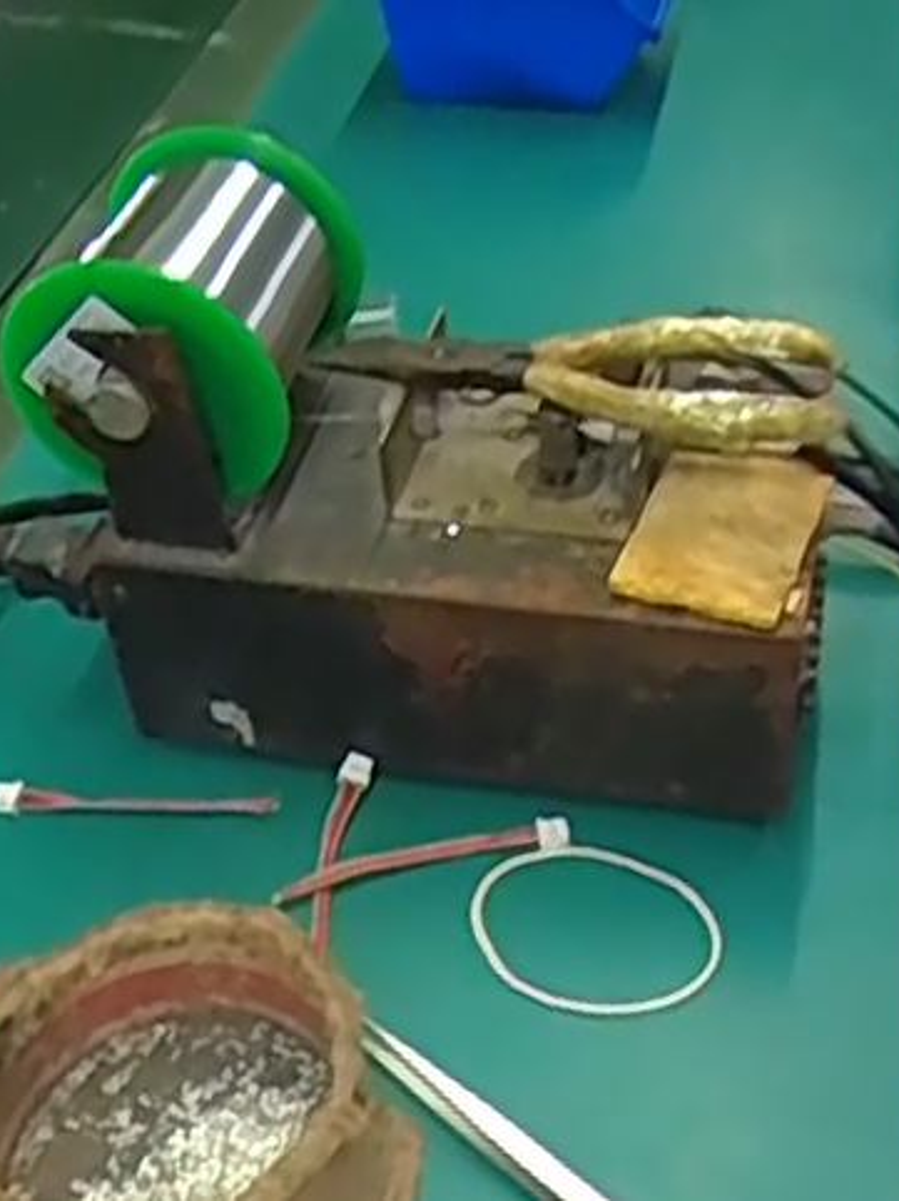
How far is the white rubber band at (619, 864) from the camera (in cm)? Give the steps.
Endpoints: (469, 903), (723, 959)
Real size ≈ 6.4 cm
Size in the image = √((723 − 469)² + (959 − 903)²) = 260 px
Focal length ≈ 1610 px
Depth = focal length × real size ÷ size in the image = 1610 × 6.4 ÷ 260 = 39.6 cm
